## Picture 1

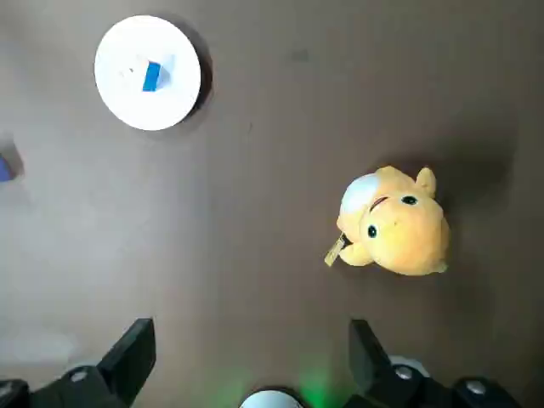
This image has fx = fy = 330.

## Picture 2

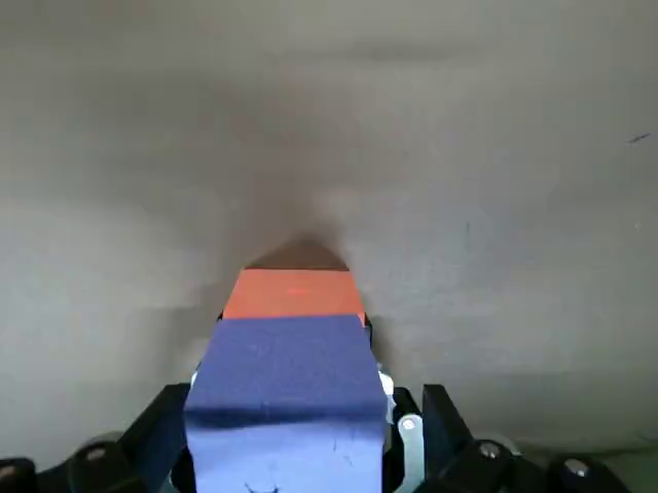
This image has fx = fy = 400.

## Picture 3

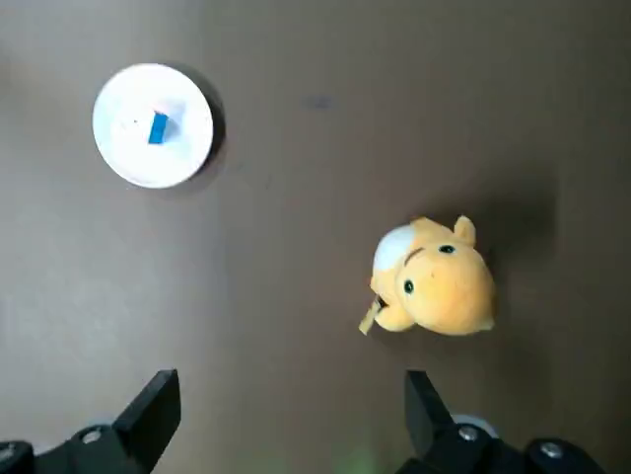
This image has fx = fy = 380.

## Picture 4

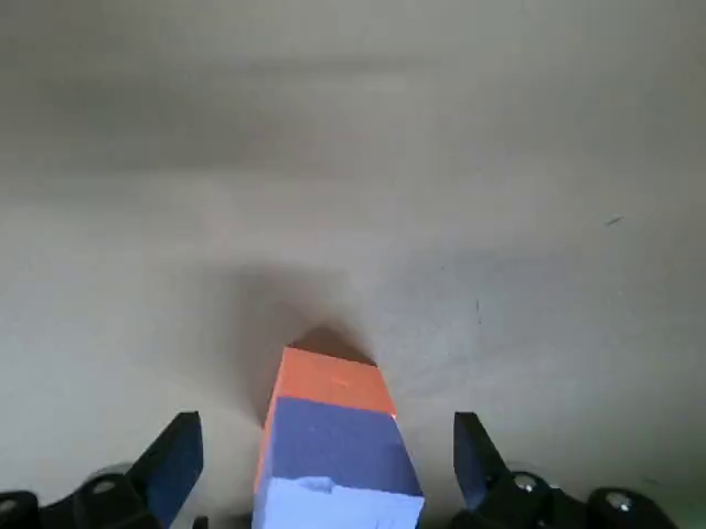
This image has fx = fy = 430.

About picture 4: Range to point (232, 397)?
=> The distance from the camera to point (232, 397) is 26.8 centimeters.
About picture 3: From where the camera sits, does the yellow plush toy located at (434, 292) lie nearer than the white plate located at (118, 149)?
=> Yes.
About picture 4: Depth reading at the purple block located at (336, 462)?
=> The z-distance from the camera to the purple block located at (336, 462) is 16.0 centimeters.
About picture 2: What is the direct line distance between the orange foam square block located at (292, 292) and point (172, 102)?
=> Point (172, 102) lies at a distance from the orange foam square block located at (292, 292) of about 11.5 centimeters.
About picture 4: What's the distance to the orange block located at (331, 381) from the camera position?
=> The distance from the camera to the orange block located at (331, 381) is 23.0 centimeters.
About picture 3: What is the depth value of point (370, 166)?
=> Measured from the camera, point (370, 166) is 61.3 centimeters away.
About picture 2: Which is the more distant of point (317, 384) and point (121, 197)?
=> Looking at point (317, 384) and point (121, 197), the one further back is point (121, 197).
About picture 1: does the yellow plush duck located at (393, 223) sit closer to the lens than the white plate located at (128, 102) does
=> Yes.
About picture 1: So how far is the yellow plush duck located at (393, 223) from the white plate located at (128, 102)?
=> The distance of the yellow plush duck located at (393, 223) from the white plate located at (128, 102) is about 48.4 centimeters.
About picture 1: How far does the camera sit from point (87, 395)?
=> The depth of point (87, 395) is 8.8 centimeters.
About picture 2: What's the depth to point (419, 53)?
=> Point (419, 53) is at a depth of 20.2 centimeters.
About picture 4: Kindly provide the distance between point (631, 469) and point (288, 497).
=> Point (631, 469) and point (288, 497) sit about 29.7 centimeters from each other.
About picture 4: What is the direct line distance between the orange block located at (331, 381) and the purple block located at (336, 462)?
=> The distance from the orange block located at (331, 381) to the purple block located at (336, 462) is 7.2 centimeters.
